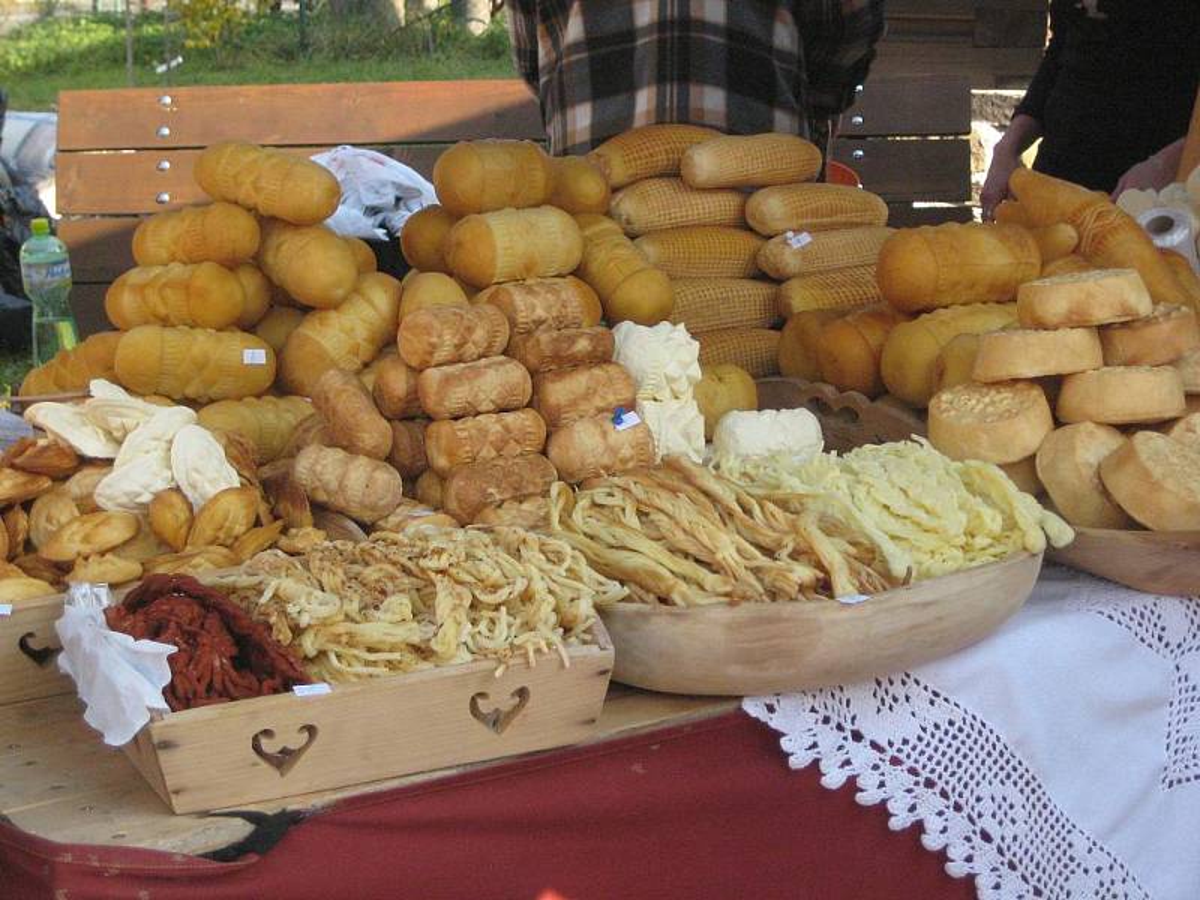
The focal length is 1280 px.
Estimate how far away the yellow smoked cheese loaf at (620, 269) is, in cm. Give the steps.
Endpoints: (577, 219), (671, 316)
Actual size ≈ 22.7 cm
Apparent size = √((671 - 577)² + (316 - 219)²) = 135 px
Depth = focal length · actual size / apparent size = 1280 · 22.7 / 135 = 215.2 cm
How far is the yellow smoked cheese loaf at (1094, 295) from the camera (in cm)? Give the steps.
Endpoints: (1016, 308), (1149, 292)
Actual size ≈ 19.6 cm
Apparent size = √((1149 - 1016)² + (308 - 292)²) = 134 px
Depth = focal length · actual size / apparent size = 1280 · 19.6 / 134 = 187.2 cm
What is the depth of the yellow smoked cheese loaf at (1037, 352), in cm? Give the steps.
Endpoints: (973, 359), (1102, 346)
Actual size ≈ 18.7 cm
Apparent size = √((1102 - 973)² + (359 - 346)²) = 130 px
Depth = focal length · actual size / apparent size = 1280 · 18.7 / 130 = 184.1 cm
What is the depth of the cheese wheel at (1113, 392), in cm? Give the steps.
Endpoints: (1058, 397), (1185, 395)
Actual size ≈ 18.4 cm
Apparent size = √((1185 - 1058)² + (397 - 395)²) = 127 px
Depth = focal length · actual size / apparent size = 1280 · 18.4 / 127 = 185.4 cm
